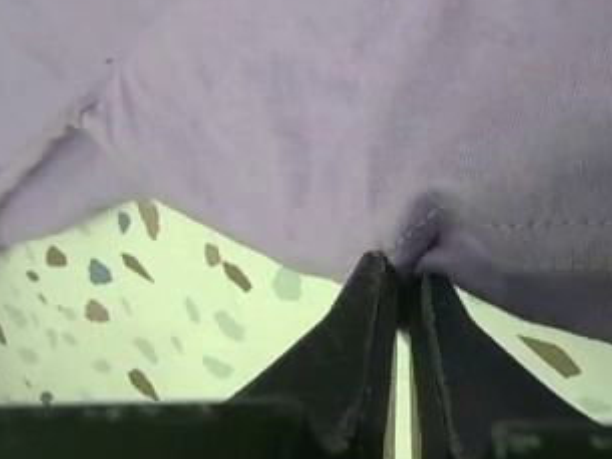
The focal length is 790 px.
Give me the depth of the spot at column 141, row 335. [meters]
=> 0.352 m.
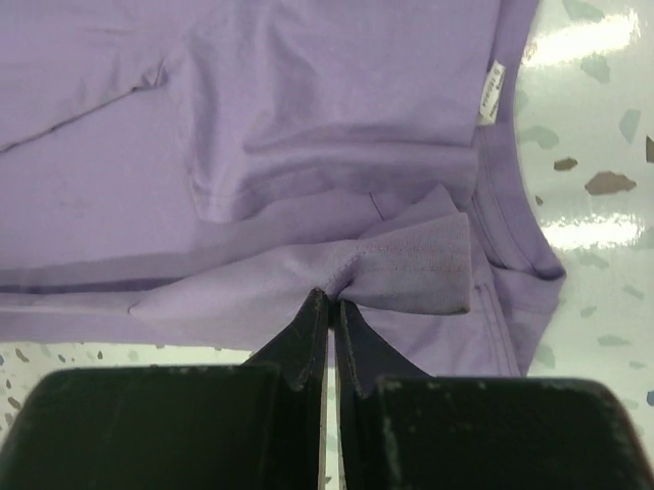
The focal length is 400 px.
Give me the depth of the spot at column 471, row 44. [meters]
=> 0.197 m.
